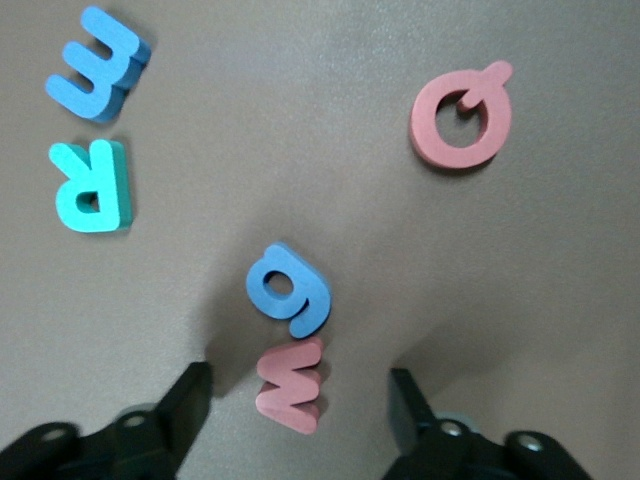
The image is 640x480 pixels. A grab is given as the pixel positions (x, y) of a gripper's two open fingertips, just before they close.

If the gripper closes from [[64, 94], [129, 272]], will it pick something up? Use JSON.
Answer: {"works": false, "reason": "blocked"}

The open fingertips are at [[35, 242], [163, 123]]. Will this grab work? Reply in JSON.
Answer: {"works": true}

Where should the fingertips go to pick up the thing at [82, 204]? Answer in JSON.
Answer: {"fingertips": [[38, 190], [155, 185]]}

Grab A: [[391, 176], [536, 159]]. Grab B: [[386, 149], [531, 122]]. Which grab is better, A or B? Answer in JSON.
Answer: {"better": "B", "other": "slips"}

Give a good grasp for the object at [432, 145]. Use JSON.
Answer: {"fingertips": [[406, 62], [510, 181]]}

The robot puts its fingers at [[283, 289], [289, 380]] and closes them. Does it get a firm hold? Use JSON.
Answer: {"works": false, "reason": "too_narrow"}

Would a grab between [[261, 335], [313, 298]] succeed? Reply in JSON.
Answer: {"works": false, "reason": "too_narrow"}

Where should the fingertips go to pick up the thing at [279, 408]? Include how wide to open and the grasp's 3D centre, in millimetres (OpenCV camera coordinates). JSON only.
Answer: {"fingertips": [[273, 222], [298, 442]], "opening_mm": 87, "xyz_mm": [-14, 35, 148]}

